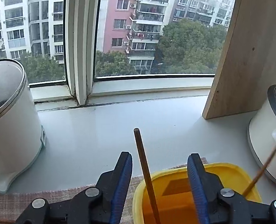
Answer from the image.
Seen from the camera, the wooden board seen at x=264, y=49 lies at a depth of 37.5 cm.
Looking through the camera, the spot at x=239, y=209 is about 6.0 cm away.
The estimated depth of the spot at x=92, y=22 from the camera is 31.7 cm.
When the spot at x=154, y=30 and the spot at x=217, y=56 are compared by camera distance, the farther is the spot at x=217, y=56.
The distance of the spot at x=143, y=82 from the wooden board seen at x=264, y=49 is about 34.4 cm.
The image puts the spot at x=274, y=32 at a depth of 35.0 cm.
